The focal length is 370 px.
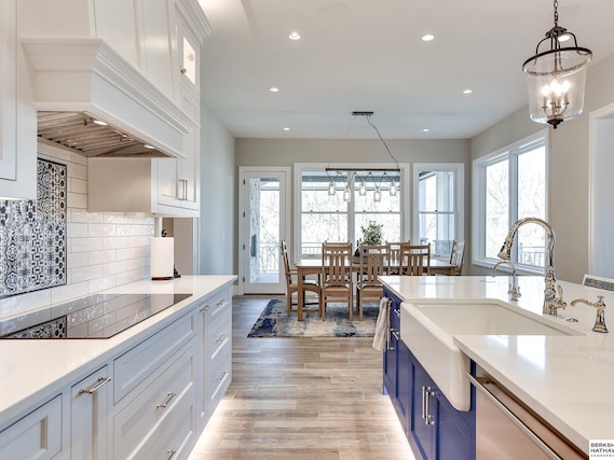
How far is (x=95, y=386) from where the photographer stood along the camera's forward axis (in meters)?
1.07

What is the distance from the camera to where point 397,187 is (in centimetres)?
672

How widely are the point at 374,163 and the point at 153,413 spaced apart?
18.9 ft

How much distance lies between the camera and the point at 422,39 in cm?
301

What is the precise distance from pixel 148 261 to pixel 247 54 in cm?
204

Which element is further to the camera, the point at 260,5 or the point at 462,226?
the point at 462,226

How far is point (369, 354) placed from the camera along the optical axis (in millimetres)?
3552

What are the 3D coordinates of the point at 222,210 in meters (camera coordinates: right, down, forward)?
(-1.31, -0.30, 5.81)

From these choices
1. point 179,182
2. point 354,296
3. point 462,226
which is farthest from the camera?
point 462,226

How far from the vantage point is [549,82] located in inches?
68.0

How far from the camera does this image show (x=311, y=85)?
13.3 feet

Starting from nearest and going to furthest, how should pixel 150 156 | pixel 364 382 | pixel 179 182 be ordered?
pixel 150 156 < pixel 179 182 < pixel 364 382

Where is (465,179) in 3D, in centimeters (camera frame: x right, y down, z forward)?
(289, -92, 653)

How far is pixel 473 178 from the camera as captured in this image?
20.9ft

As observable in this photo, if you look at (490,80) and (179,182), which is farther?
(490,80)

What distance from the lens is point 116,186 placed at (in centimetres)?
205

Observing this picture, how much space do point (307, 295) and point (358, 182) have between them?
2295mm

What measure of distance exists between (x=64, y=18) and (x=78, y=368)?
1.12m

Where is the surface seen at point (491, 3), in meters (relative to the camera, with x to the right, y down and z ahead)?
(1.29, -1.58, 2.50)

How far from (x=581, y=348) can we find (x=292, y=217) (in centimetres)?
577

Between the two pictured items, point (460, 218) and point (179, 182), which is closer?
point (179, 182)

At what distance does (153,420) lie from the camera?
1.45 metres

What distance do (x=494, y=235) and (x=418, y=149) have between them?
2.02m
